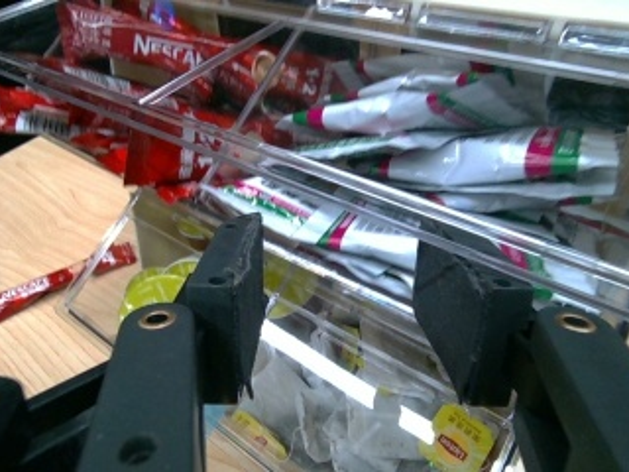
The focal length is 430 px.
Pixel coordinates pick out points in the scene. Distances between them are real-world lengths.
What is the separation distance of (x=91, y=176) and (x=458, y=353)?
534 mm

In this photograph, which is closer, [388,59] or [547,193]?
[547,193]

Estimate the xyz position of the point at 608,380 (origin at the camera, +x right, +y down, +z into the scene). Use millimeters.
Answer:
(39, 19, 57)

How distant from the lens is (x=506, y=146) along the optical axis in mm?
131

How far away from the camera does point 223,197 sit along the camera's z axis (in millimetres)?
150

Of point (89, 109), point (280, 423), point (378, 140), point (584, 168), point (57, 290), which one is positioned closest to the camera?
point (584, 168)

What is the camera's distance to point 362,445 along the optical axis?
0.209 metres

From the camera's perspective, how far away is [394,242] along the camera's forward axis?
124 millimetres

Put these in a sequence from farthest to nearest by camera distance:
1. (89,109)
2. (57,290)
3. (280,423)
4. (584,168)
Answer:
(57,290), (280,423), (89,109), (584,168)

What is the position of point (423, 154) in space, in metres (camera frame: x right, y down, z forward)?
(0.037, -0.028, 0.145)

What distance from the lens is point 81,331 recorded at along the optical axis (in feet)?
1.162

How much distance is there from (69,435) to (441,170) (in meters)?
0.123

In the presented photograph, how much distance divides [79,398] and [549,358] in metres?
0.072

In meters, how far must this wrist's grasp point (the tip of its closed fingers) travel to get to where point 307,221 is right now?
0.031

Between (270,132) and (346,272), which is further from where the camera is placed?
(270,132)

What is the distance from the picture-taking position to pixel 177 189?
0.151 m

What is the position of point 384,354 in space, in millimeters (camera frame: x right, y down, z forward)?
(38, 65, 235)

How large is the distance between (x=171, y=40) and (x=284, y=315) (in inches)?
6.28

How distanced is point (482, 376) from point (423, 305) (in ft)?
0.078

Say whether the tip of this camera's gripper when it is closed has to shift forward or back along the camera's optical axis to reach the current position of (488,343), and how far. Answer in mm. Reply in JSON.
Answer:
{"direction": "back", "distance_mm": 37}

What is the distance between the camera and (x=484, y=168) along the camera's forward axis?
13.4 cm

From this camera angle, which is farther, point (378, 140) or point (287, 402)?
point (287, 402)

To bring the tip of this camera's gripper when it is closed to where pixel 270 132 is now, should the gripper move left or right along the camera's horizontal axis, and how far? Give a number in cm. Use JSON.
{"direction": "left", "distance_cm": 2.5}

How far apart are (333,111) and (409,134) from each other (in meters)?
0.032

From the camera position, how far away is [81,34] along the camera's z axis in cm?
19.6

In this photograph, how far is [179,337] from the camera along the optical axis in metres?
0.065

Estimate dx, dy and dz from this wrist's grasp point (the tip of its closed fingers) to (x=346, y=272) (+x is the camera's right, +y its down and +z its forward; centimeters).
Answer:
(0.3, 0.4, 0.9)
